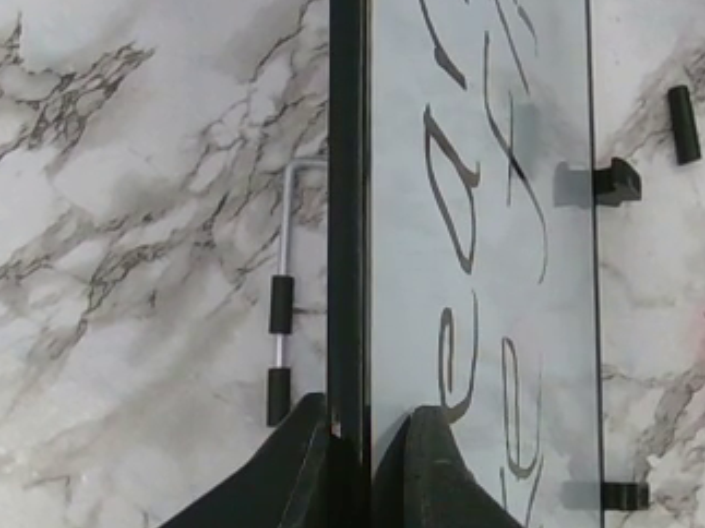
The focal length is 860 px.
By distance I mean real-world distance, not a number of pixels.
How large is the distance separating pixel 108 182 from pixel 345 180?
0.28m

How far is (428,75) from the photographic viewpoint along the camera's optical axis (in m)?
0.17

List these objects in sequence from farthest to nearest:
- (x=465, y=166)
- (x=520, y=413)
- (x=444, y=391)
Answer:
(x=520, y=413), (x=465, y=166), (x=444, y=391)

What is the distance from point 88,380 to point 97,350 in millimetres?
13

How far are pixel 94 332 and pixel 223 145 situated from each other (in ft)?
0.33

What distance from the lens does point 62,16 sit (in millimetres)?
395

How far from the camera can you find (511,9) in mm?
246

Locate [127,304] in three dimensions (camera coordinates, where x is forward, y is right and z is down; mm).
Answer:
(377, -97, 18)

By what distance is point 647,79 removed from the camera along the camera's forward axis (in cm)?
45.0

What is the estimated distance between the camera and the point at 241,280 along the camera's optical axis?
38.9 centimetres

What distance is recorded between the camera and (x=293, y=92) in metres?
0.41

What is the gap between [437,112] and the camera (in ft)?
0.56

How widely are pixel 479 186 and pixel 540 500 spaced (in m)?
0.10

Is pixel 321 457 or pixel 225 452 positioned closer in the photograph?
pixel 321 457

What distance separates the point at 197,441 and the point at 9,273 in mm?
107

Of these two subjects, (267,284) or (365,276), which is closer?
(365,276)

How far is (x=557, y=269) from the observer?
299mm

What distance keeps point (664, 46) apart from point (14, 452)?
1.237 feet

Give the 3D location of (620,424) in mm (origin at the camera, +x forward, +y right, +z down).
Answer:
(413, 133, 80)

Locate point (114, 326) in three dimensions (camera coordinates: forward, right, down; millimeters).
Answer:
(375, -103, 27)

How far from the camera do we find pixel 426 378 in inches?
6.00

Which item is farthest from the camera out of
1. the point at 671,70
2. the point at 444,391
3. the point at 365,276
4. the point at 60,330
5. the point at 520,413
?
the point at 671,70

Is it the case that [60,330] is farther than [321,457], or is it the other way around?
[60,330]
